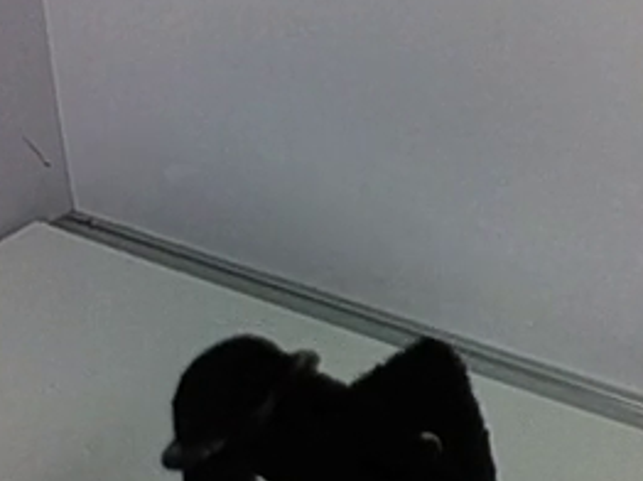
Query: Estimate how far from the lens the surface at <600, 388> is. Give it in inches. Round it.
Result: 23 in.
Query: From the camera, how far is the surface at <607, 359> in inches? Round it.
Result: 23 in.
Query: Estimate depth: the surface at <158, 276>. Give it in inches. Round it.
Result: 29 in.
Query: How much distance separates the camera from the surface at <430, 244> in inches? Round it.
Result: 26 in.
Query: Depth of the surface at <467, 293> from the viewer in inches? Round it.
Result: 25 in.
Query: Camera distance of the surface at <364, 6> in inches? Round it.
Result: 23 in.
